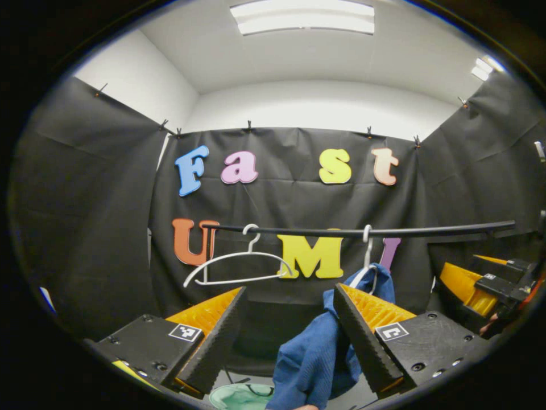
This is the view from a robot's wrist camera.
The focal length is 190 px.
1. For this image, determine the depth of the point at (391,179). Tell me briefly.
Roughly 31.1 inches.
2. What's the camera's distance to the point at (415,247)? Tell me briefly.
Somewhere near 26.9 inches.
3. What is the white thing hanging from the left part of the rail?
An empty clothes hanger
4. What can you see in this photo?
There are colourful letters on a black curtain, a dark rail with white hangers, a blue garment, something pale green below, and black and orange gripper jaws.
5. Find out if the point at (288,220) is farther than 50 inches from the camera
no
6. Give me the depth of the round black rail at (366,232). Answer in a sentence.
It's roughly 10.7 inches from the lens.
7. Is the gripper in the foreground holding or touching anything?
The right jaw seems to be against the blue garment, but the jaws are open and not clearly gripping anything.
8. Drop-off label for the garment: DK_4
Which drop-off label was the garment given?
DK_4
